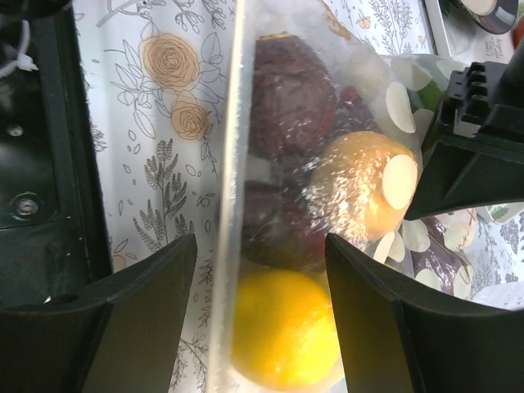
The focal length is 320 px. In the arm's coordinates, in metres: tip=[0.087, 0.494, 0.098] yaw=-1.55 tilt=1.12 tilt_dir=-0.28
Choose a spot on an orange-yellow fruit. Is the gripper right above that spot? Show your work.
Orange-yellow fruit: pixel (286, 350)
Where the gripper would land: (199, 244)
Offset right in the image ≈ 0.021 m
Offset up in the image ≈ -0.053 m
Image right, in the arm's axes = (cos(yaw), sin(yaw)) = (cos(-1.55), sin(-1.55)) = (0.021, -1.000)
Image up, in the arm's axes = (-sin(yaw), cos(yaw)) = (1.000, 0.021)
Move = offset right · image right + offset up · image up = 0.021 · (0.021, -1.000) + (-0.053) · (1.000, 0.021) = (-0.053, -0.022) m
Target = tip + move = (0.087, 0.494) + (-0.053, -0.022) = (0.034, 0.472) m
Length of the move = √((-0.053)² + (-0.022)²) = 0.057 m
Lined up (within 0.02 m)? 0.057 ≥ 0.02, so no
